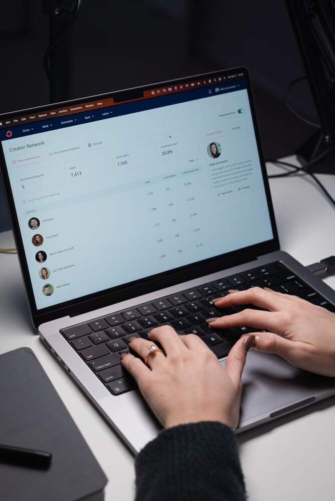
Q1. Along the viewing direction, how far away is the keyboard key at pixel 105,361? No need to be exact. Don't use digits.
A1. Eighty-four centimetres.

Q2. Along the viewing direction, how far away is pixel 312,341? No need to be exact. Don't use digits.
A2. Eighty-three centimetres.

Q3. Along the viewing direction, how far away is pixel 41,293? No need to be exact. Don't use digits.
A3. Eighty-nine centimetres.

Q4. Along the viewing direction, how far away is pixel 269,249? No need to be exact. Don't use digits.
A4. One hundred one centimetres.

